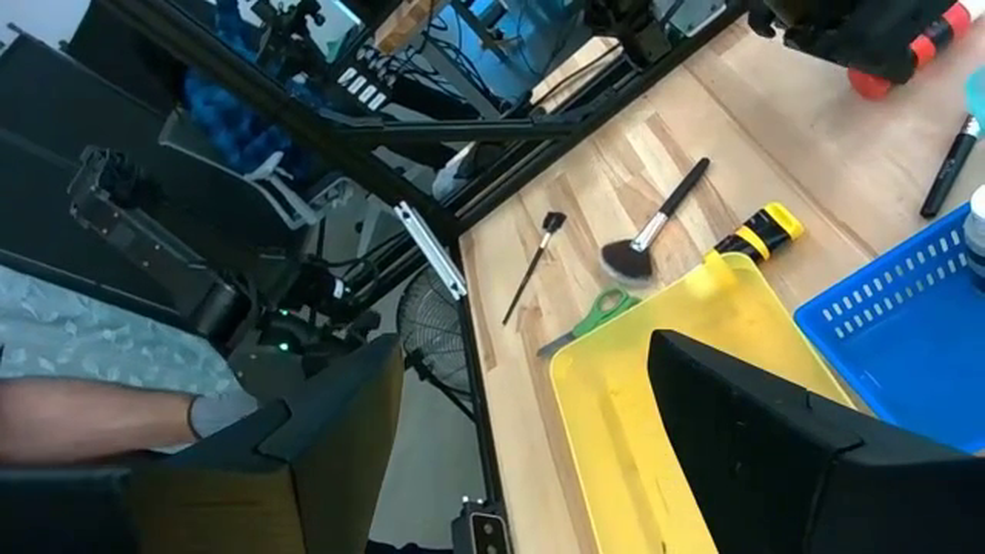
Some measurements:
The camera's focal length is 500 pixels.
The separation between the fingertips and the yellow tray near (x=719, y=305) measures 14.0 in.
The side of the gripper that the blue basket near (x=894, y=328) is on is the right.
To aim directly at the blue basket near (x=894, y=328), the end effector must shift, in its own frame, down.
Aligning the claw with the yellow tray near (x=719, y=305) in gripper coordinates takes 7.1 in to the right and 4.5 in down.
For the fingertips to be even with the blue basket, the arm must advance 8.3 in.
